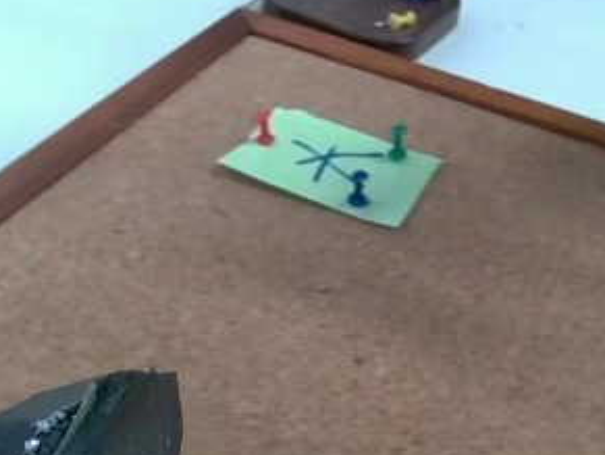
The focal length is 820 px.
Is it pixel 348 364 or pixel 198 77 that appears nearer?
pixel 348 364

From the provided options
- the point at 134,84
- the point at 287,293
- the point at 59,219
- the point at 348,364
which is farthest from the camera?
the point at 134,84

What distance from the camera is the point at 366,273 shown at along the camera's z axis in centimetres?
27.6

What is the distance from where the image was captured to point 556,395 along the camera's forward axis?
0.775ft

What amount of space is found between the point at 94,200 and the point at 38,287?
0.156 feet

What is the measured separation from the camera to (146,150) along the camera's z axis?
1.069 ft

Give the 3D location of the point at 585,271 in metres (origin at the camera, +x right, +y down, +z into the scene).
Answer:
(0.100, 0.016, 0.285)

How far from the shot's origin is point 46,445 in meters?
0.07

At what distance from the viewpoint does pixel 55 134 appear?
326 millimetres

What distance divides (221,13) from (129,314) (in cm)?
24.1

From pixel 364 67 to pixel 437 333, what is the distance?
0.577ft

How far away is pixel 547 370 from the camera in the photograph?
244 mm

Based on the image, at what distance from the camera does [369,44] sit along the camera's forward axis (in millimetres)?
418

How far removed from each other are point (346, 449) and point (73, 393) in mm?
145

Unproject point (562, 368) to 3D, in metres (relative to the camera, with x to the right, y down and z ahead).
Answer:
(0.080, 0.044, 0.245)

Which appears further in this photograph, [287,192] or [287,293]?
[287,192]

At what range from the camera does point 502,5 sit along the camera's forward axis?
0.49 meters

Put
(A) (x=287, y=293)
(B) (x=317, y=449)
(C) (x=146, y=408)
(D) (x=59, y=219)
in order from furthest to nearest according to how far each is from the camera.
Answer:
(D) (x=59, y=219) → (A) (x=287, y=293) → (B) (x=317, y=449) → (C) (x=146, y=408)

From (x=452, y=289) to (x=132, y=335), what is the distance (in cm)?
10.4

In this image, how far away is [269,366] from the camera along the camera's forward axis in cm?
23.9

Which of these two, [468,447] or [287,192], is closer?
[468,447]

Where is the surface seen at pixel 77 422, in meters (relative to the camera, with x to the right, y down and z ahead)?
(-0.021, 0.018, 0.076)

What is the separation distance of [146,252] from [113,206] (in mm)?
29
